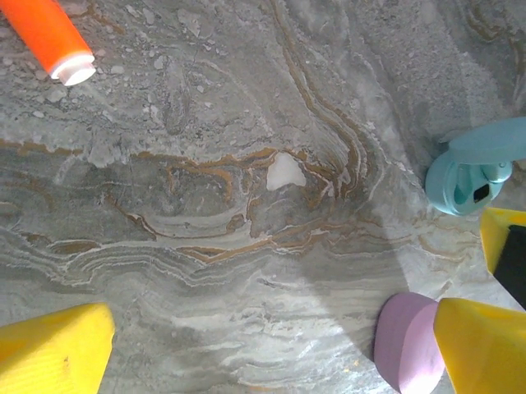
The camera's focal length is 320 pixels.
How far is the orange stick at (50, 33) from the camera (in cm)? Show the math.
Real size ~ 1.6 cm
Edges: (29, 49), (70, 20)
Size in pixels = sqrt((70 - 29)**2 + (49 - 20)**2) = 50 px
Distance = focal length * real size / size in pixels = 320 * 1.6 / 50 = 10.2 cm
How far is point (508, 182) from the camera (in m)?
0.237
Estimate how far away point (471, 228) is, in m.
0.225
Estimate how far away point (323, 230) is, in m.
0.171
